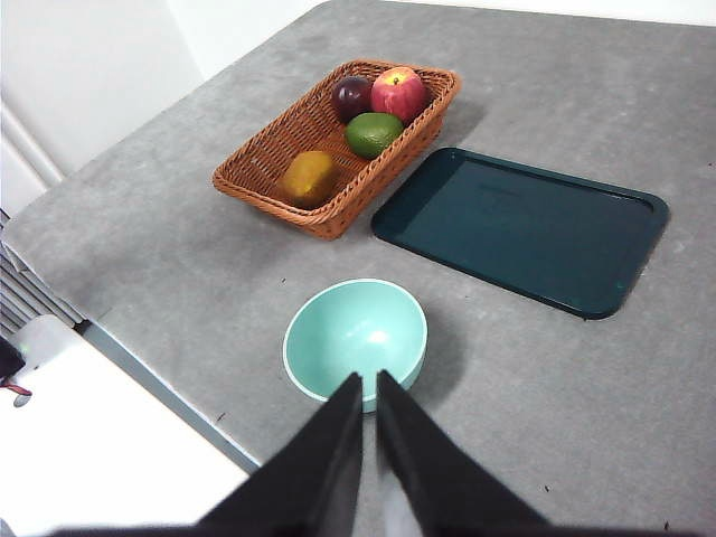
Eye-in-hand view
[request] What is the true 3D distance from the orange-brown fruit at (308, 175) to the dark purple fruit at (352, 97)? I need it in cm. Reply in plain English.
[reply] The vector from the orange-brown fruit at (308, 175) to the dark purple fruit at (352, 97) has a length of 14.1 cm.
[request] Tell me the distance between the red apple at (402, 92) and the green fruit at (371, 133). I need it in cm. Reply in plain English.
[reply] Taking depth into account, the red apple at (402, 92) and the green fruit at (371, 133) are 6.4 cm apart.
[request] Ranking the spot at pixel (439, 408) and the red apple at (402, 92) by distance from the camera, which comes out farther? Reply in plain English.
[reply] Between the spot at pixel (439, 408) and the red apple at (402, 92), the greater distance from the camera belongs to the red apple at (402, 92).
